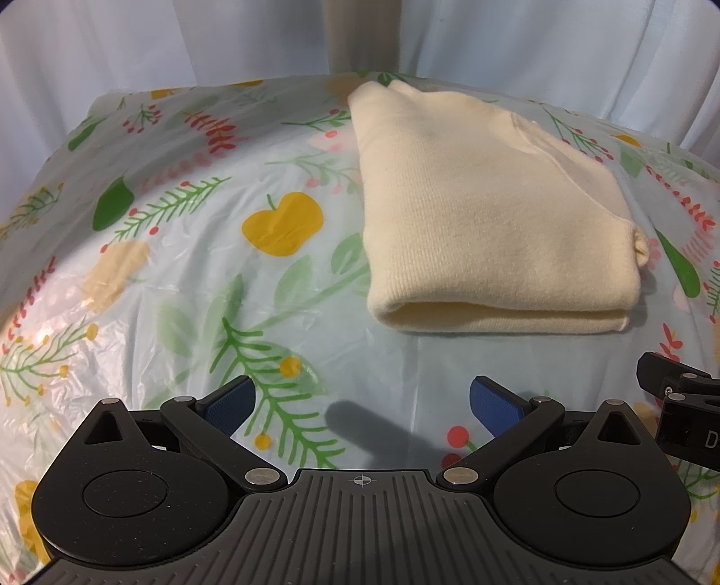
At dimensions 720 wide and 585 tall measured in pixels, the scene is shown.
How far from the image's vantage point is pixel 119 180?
0.981 feet

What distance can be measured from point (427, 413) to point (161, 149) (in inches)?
15.33

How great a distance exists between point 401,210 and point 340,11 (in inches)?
13.87

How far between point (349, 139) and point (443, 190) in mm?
158

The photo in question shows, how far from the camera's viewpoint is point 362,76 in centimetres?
36.6

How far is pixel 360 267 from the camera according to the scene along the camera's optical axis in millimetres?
226

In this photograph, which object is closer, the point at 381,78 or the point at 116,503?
the point at 116,503

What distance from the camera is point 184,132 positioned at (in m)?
0.333

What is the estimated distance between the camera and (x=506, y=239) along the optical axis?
0.176m

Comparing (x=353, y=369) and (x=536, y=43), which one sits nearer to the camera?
(x=353, y=369)

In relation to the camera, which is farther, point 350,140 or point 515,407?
point 350,140

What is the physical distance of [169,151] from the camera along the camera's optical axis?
314mm

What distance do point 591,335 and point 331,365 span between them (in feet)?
0.580

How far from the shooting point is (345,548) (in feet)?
0.135

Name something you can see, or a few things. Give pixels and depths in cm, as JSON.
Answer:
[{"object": "fruit-and-leaf patterned plastic table cover", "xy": [189, 252], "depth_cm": 23.9}, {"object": "cream knit sweater", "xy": [477, 216], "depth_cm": 17.8}]

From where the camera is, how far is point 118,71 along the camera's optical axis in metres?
0.370

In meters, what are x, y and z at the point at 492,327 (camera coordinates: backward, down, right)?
(-0.189, 0.018, 0.077)

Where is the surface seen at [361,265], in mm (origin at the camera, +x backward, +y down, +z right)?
(-227, -21, 0)
